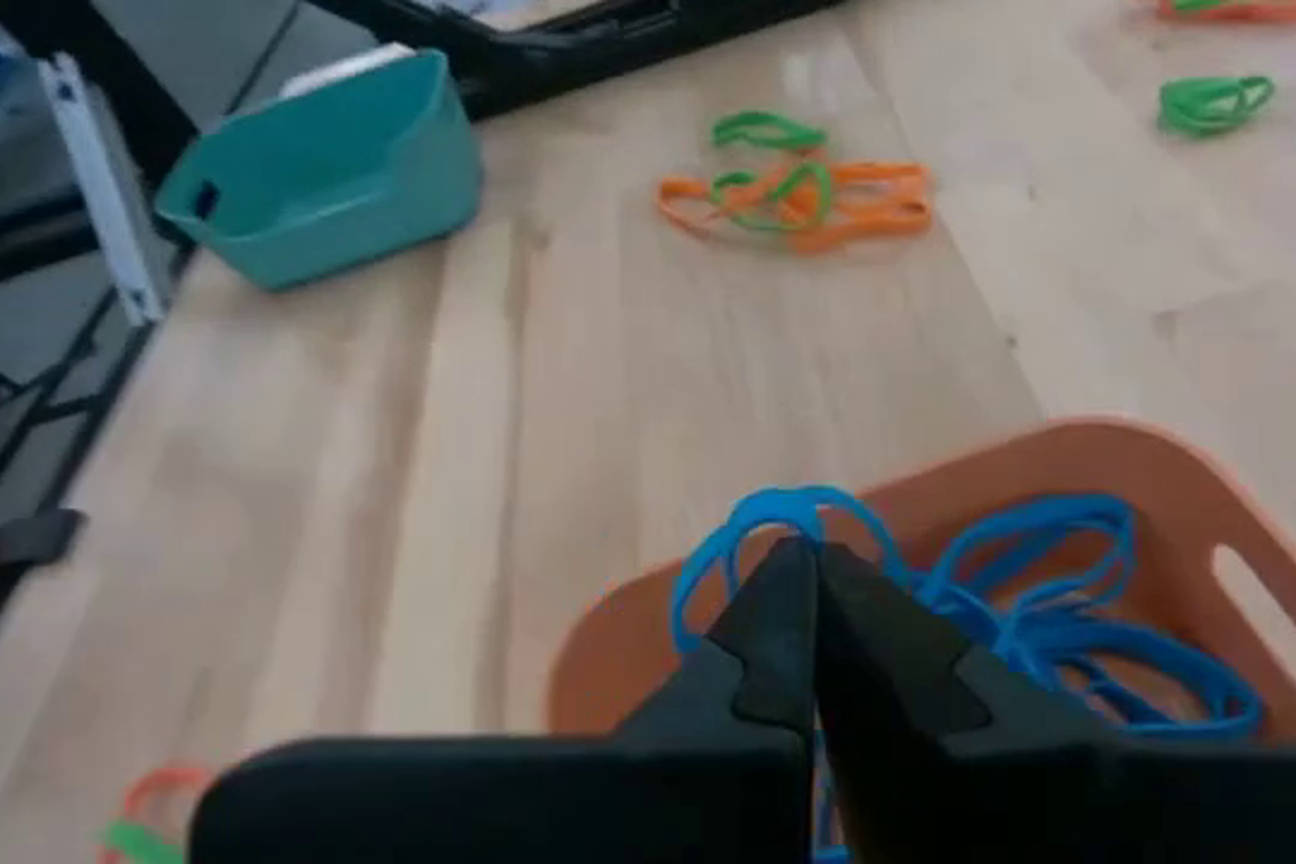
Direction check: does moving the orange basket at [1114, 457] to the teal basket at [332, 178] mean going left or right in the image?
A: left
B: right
A: left
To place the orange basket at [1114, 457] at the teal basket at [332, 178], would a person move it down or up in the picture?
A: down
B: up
B: up
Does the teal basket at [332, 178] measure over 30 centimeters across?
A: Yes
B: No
B: No
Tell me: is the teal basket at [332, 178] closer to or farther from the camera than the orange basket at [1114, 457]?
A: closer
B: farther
B: farther
